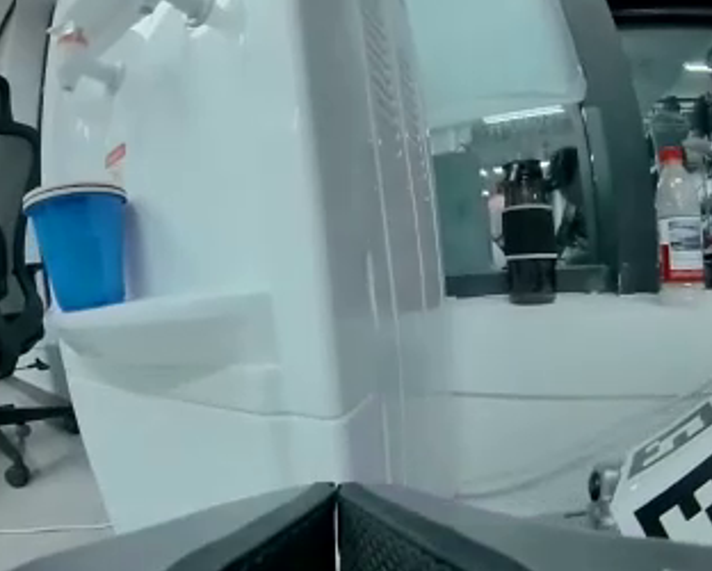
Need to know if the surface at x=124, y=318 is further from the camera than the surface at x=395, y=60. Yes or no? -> No.
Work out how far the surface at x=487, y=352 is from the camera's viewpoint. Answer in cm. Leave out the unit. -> 45.1
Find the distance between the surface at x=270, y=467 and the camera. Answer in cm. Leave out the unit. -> 15.4
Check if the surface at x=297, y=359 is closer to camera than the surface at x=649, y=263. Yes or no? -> Yes.
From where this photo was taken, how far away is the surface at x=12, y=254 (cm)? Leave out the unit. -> 74.2
